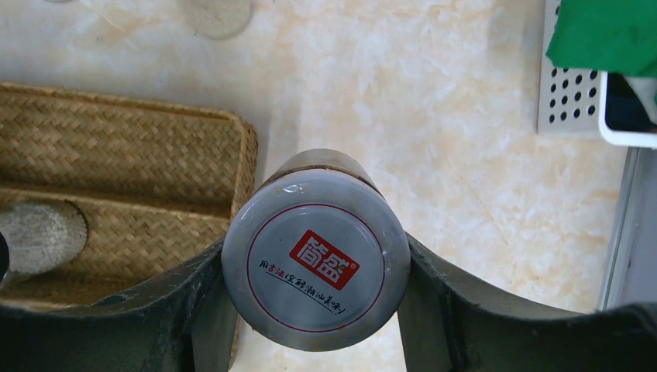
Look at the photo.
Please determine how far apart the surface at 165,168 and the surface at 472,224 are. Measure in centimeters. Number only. 31.7
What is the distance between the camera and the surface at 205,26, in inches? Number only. 12.5
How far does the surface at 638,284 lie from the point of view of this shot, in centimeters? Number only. 37.6
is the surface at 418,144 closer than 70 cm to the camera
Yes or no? yes
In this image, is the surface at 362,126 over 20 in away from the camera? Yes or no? no
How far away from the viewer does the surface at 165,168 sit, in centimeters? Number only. 32.3
